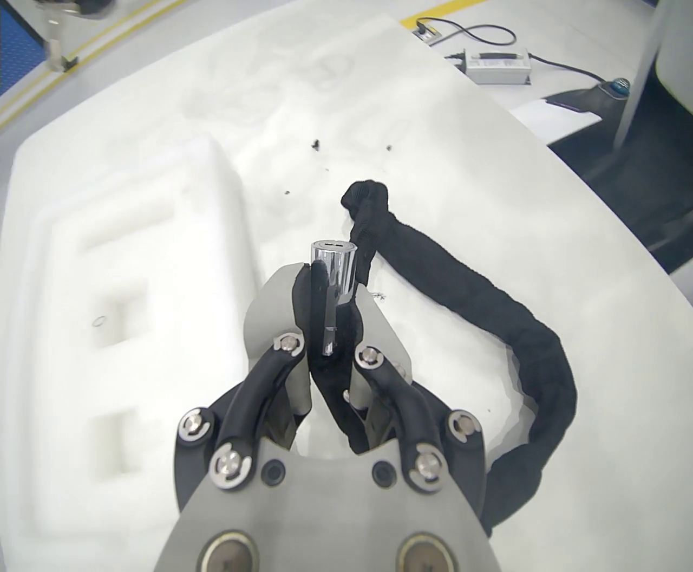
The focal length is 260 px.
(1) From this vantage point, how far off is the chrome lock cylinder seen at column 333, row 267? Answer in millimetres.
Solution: Approximately 104 millimetres.
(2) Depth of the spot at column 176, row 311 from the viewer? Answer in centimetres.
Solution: 18.1 centimetres or so.
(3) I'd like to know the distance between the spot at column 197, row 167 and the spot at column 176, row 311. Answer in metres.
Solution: Approximately 0.133 metres.
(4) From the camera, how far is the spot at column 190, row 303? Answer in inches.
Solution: Its depth is about 7.1 inches.
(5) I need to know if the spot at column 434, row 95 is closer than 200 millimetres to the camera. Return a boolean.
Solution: False
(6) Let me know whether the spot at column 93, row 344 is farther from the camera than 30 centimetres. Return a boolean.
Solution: False
